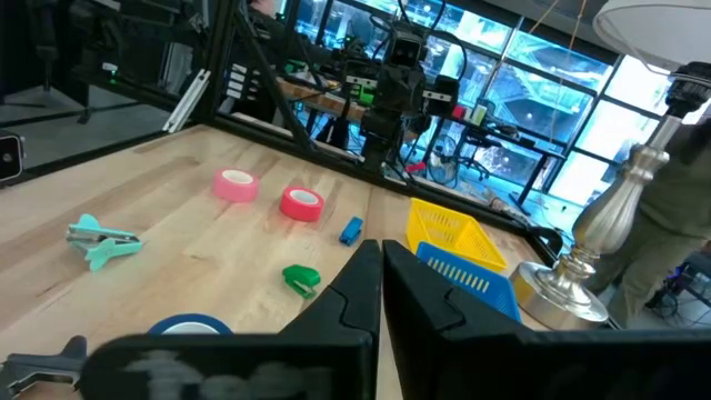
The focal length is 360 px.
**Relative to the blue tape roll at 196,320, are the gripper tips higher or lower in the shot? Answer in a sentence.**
In the shot, the gripper tips appear higher than the blue tape roll at 196,320.

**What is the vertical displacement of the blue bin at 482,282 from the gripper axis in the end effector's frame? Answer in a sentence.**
The gripper's vertical error to the blue bin at 482,282, expressed in its own frame, is 18.7 centimeters down.

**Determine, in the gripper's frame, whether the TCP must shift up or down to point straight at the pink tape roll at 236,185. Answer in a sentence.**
In the tool frame, the vertical direction toward the pink tape roll at 236,185 is down.

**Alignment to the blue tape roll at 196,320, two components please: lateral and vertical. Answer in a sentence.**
Centering the claw on the blue tape roll at 196,320 means moving it 12.4 centimeters left and 11.7 centimeters down.

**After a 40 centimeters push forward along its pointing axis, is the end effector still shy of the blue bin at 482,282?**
No

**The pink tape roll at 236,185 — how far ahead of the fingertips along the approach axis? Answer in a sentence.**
To be level with the pink tape roll at 236,185, the gripper must still advance 36.8 centimeters.

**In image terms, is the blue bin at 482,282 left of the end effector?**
No

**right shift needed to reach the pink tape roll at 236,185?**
No

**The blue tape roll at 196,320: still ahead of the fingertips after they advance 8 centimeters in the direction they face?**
Yes

